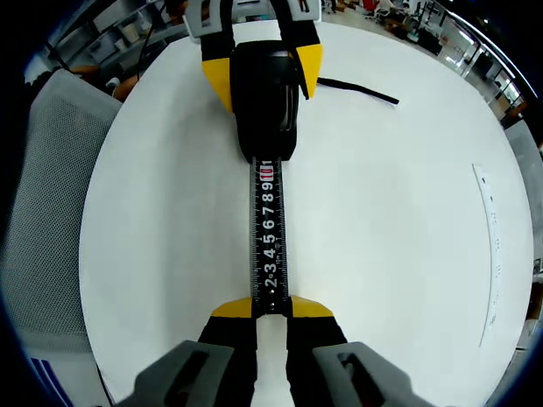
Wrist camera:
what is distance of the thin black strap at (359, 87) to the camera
Around 0.18 meters.
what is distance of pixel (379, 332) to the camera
Around 0.11 meters.
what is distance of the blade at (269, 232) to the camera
Around 0.12 meters.
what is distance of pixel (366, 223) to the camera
Around 0.14 meters.
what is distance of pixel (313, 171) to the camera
Around 0.15 meters.
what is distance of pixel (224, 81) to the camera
Around 0.12 meters.
